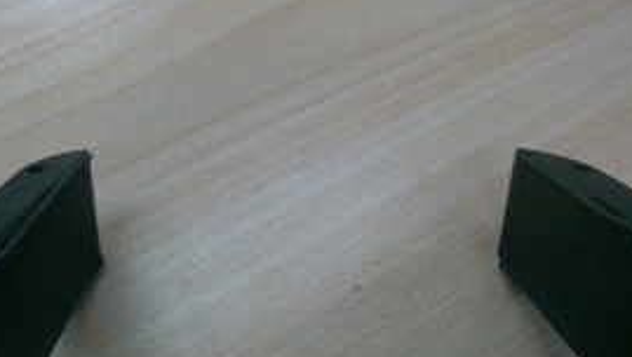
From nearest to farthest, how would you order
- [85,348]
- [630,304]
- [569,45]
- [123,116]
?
[630,304]
[85,348]
[123,116]
[569,45]

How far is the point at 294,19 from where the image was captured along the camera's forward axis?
131mm

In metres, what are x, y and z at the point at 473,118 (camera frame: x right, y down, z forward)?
(0.037, -0.014, 0.124)

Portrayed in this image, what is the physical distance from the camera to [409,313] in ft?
0.340

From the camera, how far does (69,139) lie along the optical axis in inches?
4.34

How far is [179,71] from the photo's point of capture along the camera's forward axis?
0.121 meters

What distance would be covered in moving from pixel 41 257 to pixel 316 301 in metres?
0.053

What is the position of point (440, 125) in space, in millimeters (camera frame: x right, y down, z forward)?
(29, -13, 122)

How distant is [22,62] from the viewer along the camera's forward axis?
0.117 m

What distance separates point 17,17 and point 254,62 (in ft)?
0.210

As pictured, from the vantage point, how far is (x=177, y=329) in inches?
3.82

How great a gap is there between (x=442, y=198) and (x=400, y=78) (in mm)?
32

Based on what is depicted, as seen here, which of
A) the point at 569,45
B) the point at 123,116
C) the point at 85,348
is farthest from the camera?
the point at 569,45

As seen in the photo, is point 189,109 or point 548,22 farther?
point 548,22

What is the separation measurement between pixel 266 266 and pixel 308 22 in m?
0.065

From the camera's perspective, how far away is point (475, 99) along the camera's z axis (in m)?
0.127

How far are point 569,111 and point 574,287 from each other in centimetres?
6.2

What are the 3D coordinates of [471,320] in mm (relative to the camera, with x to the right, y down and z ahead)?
(30, 27, 105)

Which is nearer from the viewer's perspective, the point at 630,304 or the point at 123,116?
the point at 630,304

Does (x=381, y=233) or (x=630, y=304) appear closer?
(x=630, y=304)

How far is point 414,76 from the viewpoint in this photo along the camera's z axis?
5.03 inches

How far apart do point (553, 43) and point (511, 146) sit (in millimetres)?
36

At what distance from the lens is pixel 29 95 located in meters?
0.114
